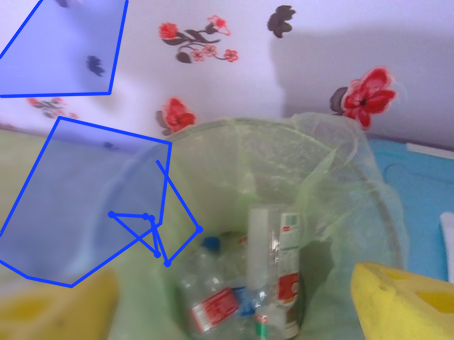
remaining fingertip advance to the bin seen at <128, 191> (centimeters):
16.9
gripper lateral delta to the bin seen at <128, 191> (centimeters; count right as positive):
-10.1
